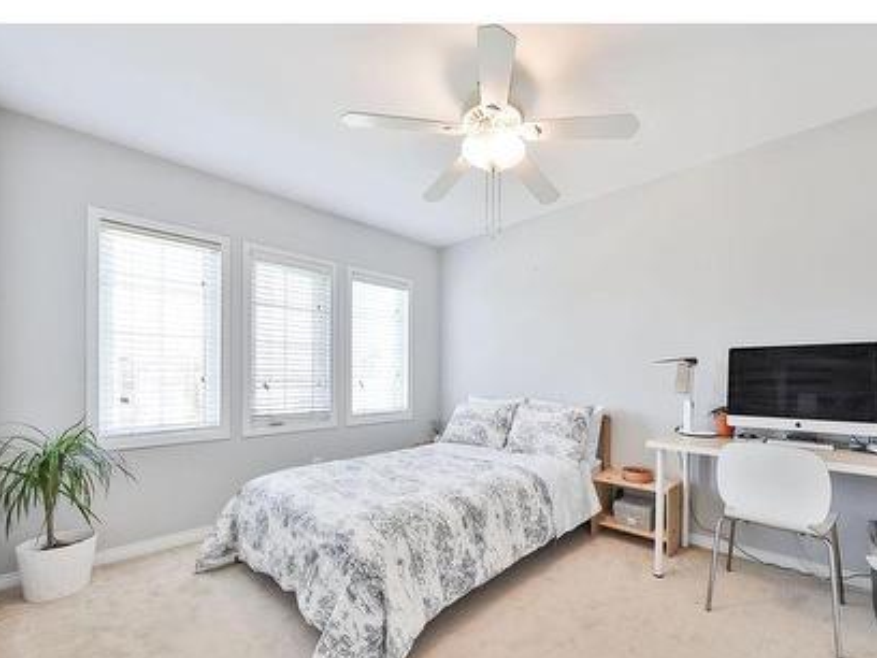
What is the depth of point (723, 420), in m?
2.54
